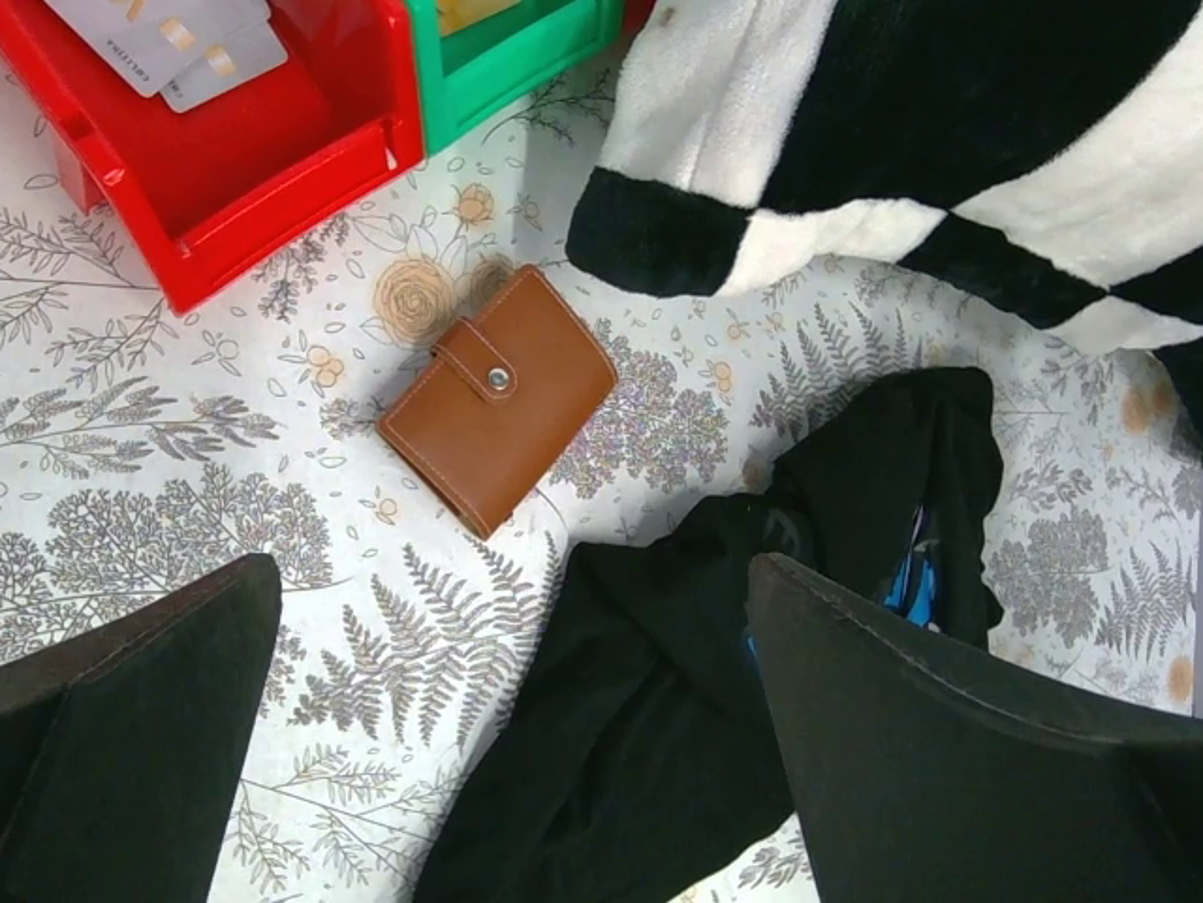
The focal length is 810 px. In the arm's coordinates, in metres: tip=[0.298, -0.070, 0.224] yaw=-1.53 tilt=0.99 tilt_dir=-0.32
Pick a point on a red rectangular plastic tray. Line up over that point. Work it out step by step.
Red rectangular plastic tray: at (294, 170)
Going straight down, the gripper lands at: (283, 514)
Offset right in the picture ≈ -0.006 m
Offset up in the picture ≈ 0.128 m
Picture right, in the arm's axes = (cos(yaw), sin(yaw)) = (cos(-1.53), sin(-1.53)) = (0.041, -0.999)
Picture up, in the arm's axes = (-sin(yaw), cos(yaw)) = (0.999, 0.041)
Move = offset right × picture right + offset up × picture up = -0.006 × (0.041, -0.999) + 0.128 × (0.999, 0.041) = (0.128, 0.011) m
New position = tip + move = (0.298, -0.070) + (0.128, 0.011) = (0.426, -0.059) m
Length of the move = √(0.128² + 0.011²) = 0.128 m
Lined up before the move (within 0.02 m)? 0.128 ≥ 0.02, so no
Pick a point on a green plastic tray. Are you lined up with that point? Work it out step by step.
Green plastic tray: at (517, 78)
Going straight down, the gripper lands at: (283, 514)
Offset right in the picture ≈ 0.090 m
Offset up in the picture ≈ 0.187 m
Picture right, in the arm's axes = (cos(yaw), sin(yaw)) = (cos(-1.53), sin(-1.53)) = (0.041, -0.999)
Picture up, in the arm's axes = (-sin(yaw), cos(yaw)) = (0.999, 0.041)
Move = offset right × picture right + offset up × picture up = 0.090 × (0.041, -0.999) + 0.187 × (0.999, 0.041) = (0.191, -0.082) m
New position = tip + move = (0.298, -0.070) + (0.191, -0.082) = (0.489, -0.152) m
Length of the move = √(0.191² + (-0.082)²) = 0.208 m
Lined up (within 0.02 m)? 0.208 ≥ 0.02, so no
